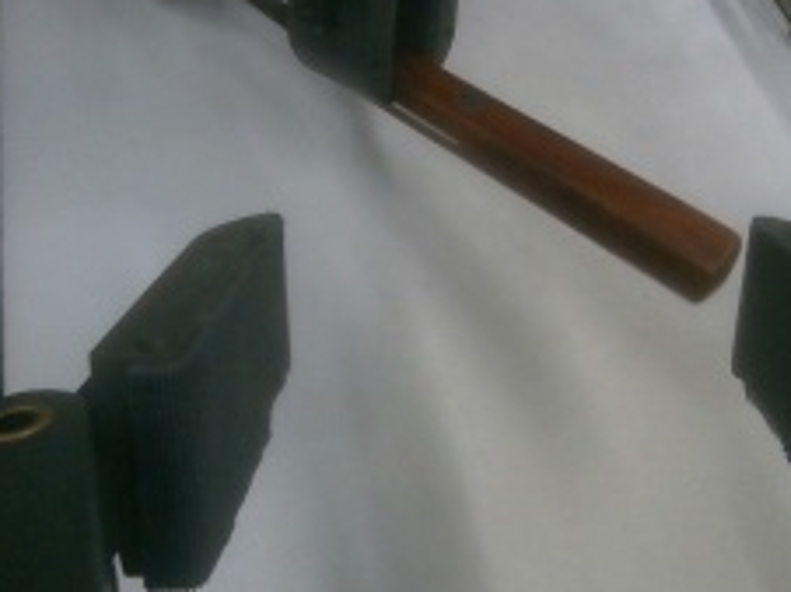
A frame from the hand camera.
The handle located at (x=621, y=211): how wide? Answer in mm. Roughly is fine.
14
How big is the handle located at (x=621, y=211) along its longest side? Answer in mm. Roughly is fine.
76
Depth of the handle located at (x=621, y=211) from the viewer? Answer in mm. Roughly is fine.
144
